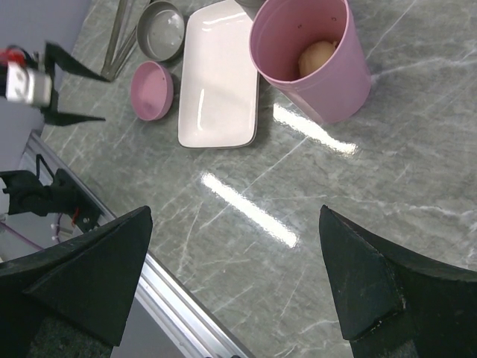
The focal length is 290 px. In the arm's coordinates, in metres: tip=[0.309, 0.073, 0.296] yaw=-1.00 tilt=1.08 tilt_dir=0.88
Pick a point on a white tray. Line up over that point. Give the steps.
White tray: at (219, 89)
Where the gripper would land: (345, 213)
Error right in the image ≈ -0.199 m
Error up in the image ≈ 0.211 m
Image right, in the arm's axes = (cos(yaw), sin(yaw)) = (cos(-1.00), sin(-1.00)) = (0.540, -0.841)
Image up, in the arm's axes = (-sin(yaw), cos(yaw)) = (0.841, 0.540)
Move = error right × image right + error up × image up = -0.199 × (0.540, -0.841) + 0.211 × (0.841, 0.540) = (0.070, 0.281) m
New position = tip + move = (0.309, 0.073) + (0.070, 0.281) = (0.379, 0.354) m
Distance to move = √(0.070² + 0.281²) = 0.290 m
Lined up to begin with (within 0.02 m)? 0.290 ≥ 0.02, so no
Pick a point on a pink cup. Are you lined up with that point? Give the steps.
Pink cup: at (330, 95)
Where the gripper would land: (345, 213)
Error right in the image ≈ 0.008 m (measured in the arm's xy plane; from this camera angle, the point appears left of the landing spot)
Error up in the image ≈ 0.131 m
Image right, in the arm's axes = (cos(yaw), sin(yaw)) = (cos(-1.00), sin(-1.00)) = (0.540, -0.841)
Image up, in the arm's axes = (-sin(yaw), cos(yaw)) = (0.841, 0.540)
Move = error right × image right + error up × image up = 0.008 × (0.540, -0.841) + 0.131 × (0.841, 0.540) = (0.114, 0.064) m
New position = tip + move = (0.309, 0.073) + (0.114, 0.064) = (0.423, 0.137) m
Distance to move = √(0.114² + 0.064²) = 0.131 m
Lined up (within 0.02 m)? 0.131 ≥ 0.02, so no
